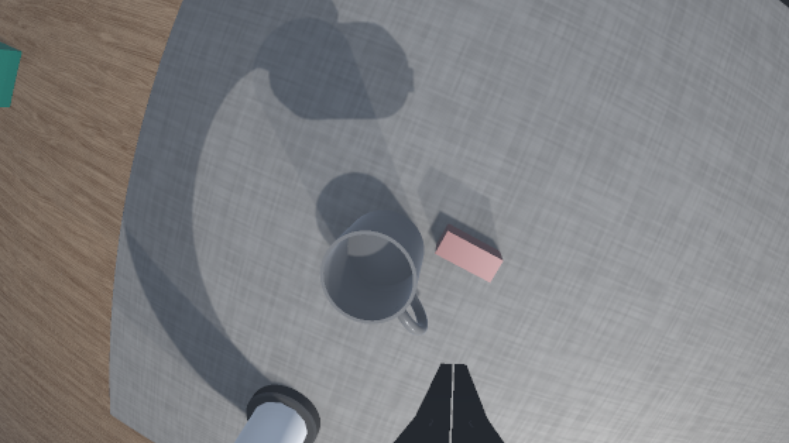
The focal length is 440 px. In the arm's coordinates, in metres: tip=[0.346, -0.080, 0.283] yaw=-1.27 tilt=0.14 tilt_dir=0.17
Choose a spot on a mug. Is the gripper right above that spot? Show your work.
Mug: pixel (376, 271)
Where the gripper would land: (453, 238)
Offset right in the picture ≈ -0.074 m
Offset up in the picture ≈ -0.043 m
Picture right, in the arm's axes = (cos(yaw), sin(yaw)) = (cos(-1.27), sin(-1.27)) = (0.296, -0.955)
Picture up, in the arm's axes = (-sin(yaw), cos(yaw)) = (0.955, 0.296)
Move = offset right × picture right + offset up × picture up = -0.074 × (0.296, -0.955) + (-0.043) × (0.955, 0.296) = (-0.063, 0.058) m
Target = tip + move = (0.346, -0.080) + (-0.063, 0.058) = (0.283, -0.022) m
Distance to move = √((-0.063)² + 0.058²) = 0.086 m
Lined up (within 0.02 m)? 0.086 ≥ 0.02, so no
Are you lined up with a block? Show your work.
Block: pixel (469, 253)
Where the gripper would land: (453, 238)
Offset right in the picture ≈ 0.015 m
Offset up in the picture ≈ -0.012 m
Picture right, in the arm's axes = (cos(yaw), sin(yaw)) = (cos(-1.27), sin(-1.27)) = (0.296, -0.955)
Picture up, in the arm's axes = (-sin(yaw), cos(yaw)) = (0.955, 0.296)
Move = offset right × picture right + offset up × picture up = 0.015 × (0.296, -0.955) + (-0.012) × (0.955, 0.296) = (-0.007, -0.018) m
Target = tip + move = (0.346, -0.080) + (-0.007, -0.018) = (0.339, -0.098) m
Distance to move = √((-0.007)² + (-0.018)²) = 0.019 m
Lined up (within 0.02 m)? 0.019 < 0.02, so yes
